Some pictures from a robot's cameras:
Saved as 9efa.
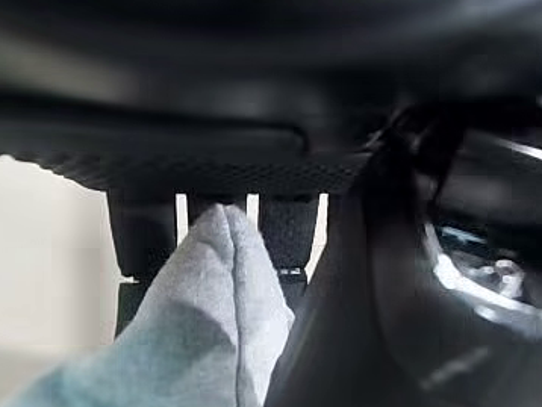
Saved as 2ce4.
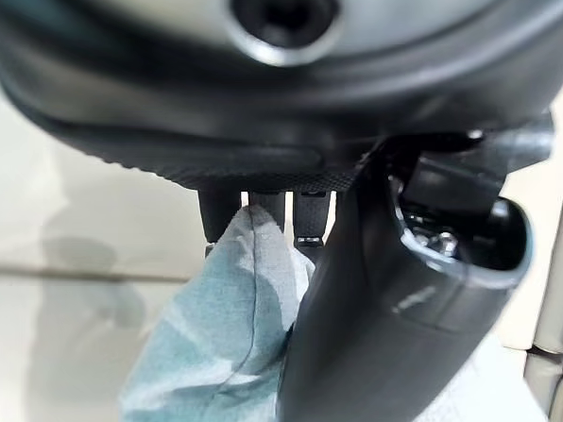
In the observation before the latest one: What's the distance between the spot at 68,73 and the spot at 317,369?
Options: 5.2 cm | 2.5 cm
5.2 cm
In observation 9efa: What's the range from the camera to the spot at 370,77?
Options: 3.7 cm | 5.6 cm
5.6 cm
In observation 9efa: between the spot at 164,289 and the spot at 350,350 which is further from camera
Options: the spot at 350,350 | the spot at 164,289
the spot at 164,289
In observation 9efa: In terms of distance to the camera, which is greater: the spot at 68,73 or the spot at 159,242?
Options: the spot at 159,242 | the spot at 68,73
the spot at 159,242
